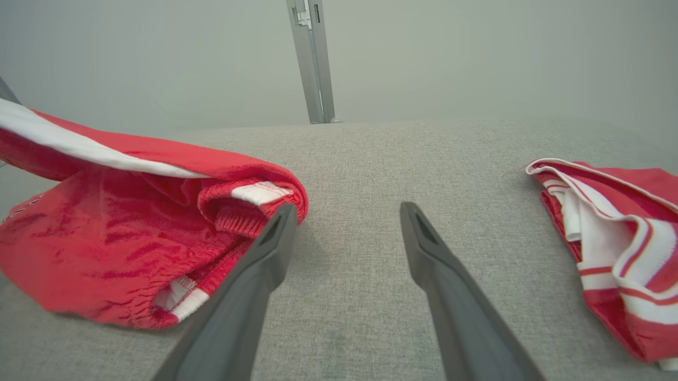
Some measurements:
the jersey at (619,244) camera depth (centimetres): 14.3
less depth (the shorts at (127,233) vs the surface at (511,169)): shorts at (127,233)
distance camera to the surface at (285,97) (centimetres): 69.3
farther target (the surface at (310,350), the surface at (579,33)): surface at (579,33)
